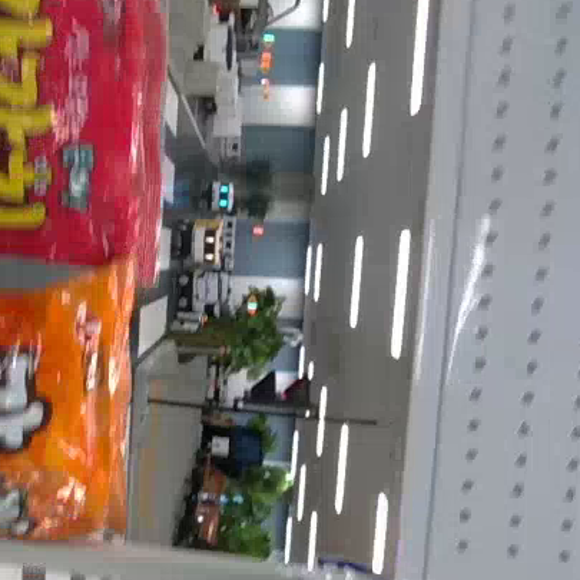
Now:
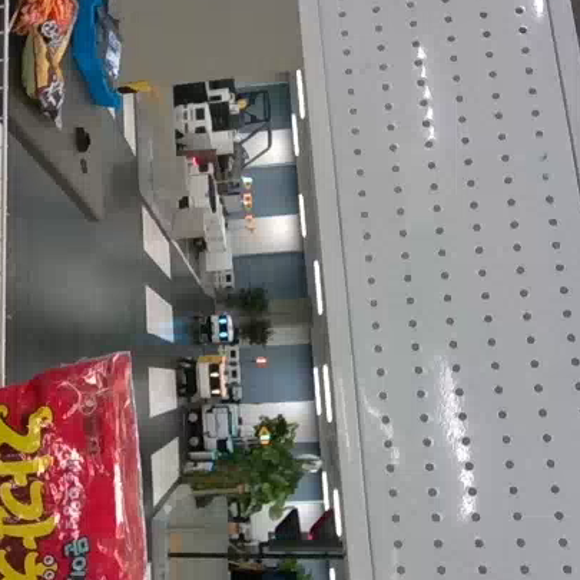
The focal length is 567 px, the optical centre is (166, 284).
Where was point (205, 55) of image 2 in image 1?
out of view
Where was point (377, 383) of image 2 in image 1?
[498, 4]
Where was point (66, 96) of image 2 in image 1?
out of view
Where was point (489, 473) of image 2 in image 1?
out of view
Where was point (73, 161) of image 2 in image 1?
out of view
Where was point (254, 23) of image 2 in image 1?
out of view
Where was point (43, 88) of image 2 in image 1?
out of view
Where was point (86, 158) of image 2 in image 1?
out of view
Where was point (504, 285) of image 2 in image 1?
out of view
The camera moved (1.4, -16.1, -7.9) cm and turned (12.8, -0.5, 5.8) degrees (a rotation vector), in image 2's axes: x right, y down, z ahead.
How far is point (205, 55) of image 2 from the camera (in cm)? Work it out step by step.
Same point in image 1: out of view, so can't triangulate
Depth ≈ 225.5 cm
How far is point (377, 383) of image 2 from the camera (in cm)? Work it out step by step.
Same point in image 1: (498, 4)
Lens distortion: small
Without the rotation = (498, 4) rotated by (-12.8, 0.5, -5.8) degrees = (455, 118)
Shift in y = 118 - 383 = -265 px
Pixels from centre = 118 - 284 = -166 px
Depth = (focal length · move down - pixels from centre · move ahead) / shift = (567 · (-16.1) - (-166) · (-7.9)) / (-265) = (-9128.7 - 1311.4) / (-265) = -10440.1 / (-265) = 39.4 cm
